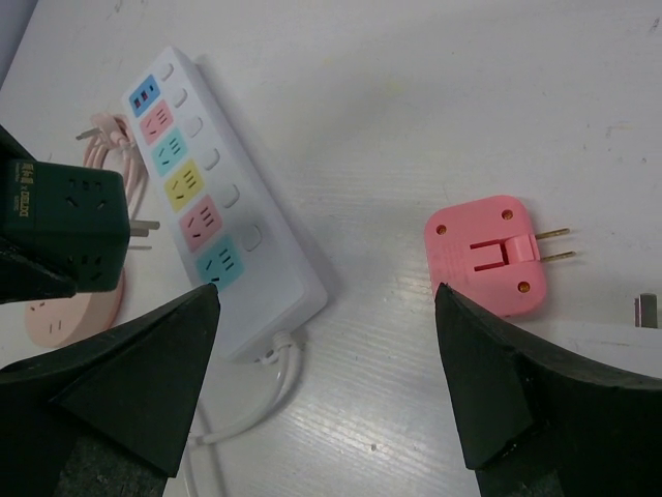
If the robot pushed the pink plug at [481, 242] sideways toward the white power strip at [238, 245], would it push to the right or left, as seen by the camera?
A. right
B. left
B.

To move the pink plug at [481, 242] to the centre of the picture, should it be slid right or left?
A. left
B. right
A.

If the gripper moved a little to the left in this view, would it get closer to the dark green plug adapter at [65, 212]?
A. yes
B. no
A.

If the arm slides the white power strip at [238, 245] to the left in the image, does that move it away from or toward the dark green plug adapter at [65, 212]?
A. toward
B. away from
A.

